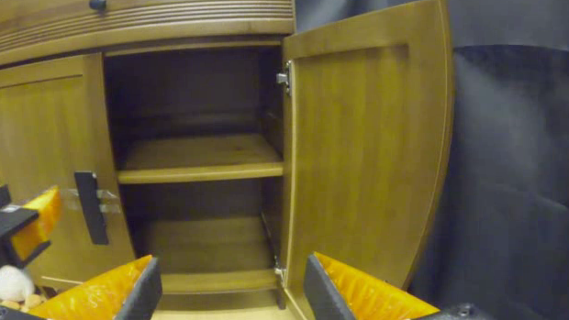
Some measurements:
point (158, 22) depth (from camera) - 34.6 centimeters
point (263, 256) depth (from camera) - 66.9 centimeters
point (94, 275) depth (from camera) - 44.6 centimeters
